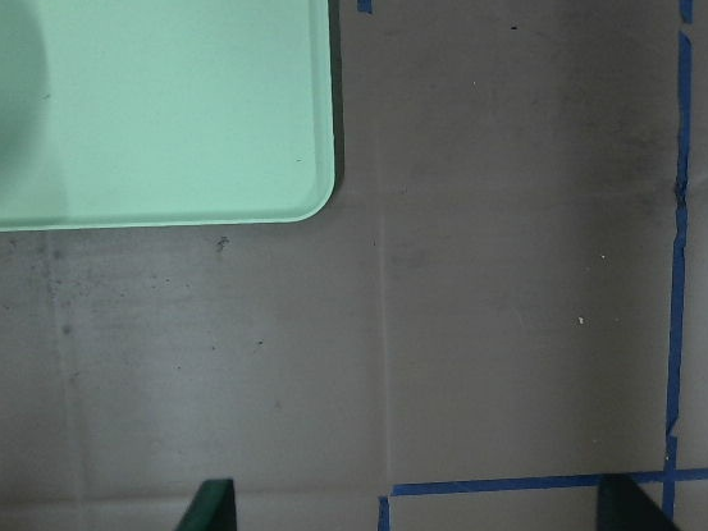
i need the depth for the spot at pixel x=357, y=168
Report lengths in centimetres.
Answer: 44.7 cm
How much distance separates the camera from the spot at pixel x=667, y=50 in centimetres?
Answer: 43.5 cm
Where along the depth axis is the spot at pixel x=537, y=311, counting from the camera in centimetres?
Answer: 46.2 cm
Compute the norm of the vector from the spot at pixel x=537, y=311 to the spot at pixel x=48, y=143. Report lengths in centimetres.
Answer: 39.0 cm
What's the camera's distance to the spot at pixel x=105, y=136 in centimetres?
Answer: 44.2 cm
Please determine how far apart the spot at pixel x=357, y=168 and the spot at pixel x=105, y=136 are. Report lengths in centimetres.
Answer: 18.7 cm
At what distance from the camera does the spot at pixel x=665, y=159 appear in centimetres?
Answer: 44.6 cm
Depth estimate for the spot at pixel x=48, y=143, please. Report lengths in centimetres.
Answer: 44.2 cm
